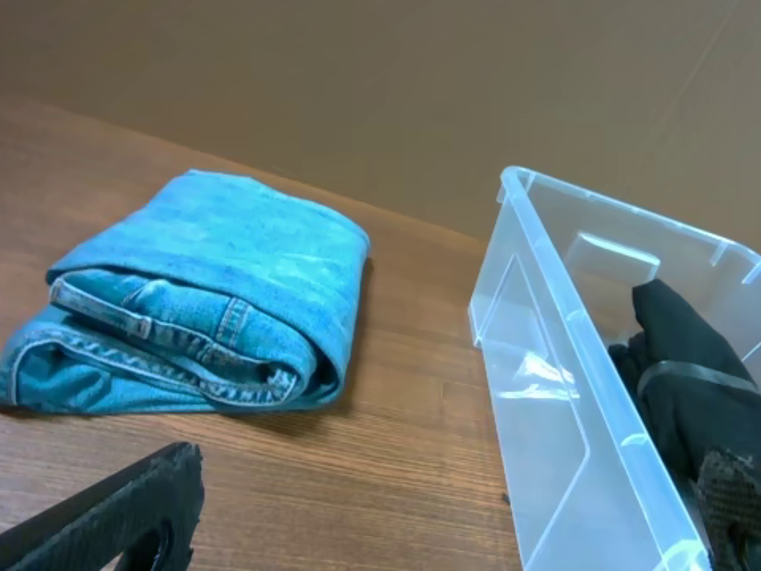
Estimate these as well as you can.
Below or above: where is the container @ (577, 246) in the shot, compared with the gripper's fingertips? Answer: Above.
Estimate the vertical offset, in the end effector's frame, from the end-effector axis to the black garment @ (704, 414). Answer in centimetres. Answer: 13.2 cm down.
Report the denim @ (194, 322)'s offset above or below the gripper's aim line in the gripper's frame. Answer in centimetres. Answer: 7.0 cm down.
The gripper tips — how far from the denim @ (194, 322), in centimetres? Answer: About 23.5 cm.
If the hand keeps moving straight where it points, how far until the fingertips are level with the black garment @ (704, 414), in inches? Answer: About 6.8 in.
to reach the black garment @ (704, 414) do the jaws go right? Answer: Yes.
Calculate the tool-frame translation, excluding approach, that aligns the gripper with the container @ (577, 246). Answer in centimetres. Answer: 11.2 cm to the right and 10.5 cm down.
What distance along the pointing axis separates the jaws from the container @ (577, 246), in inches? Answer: About 14.8 in.
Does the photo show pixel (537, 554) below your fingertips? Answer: Yes.
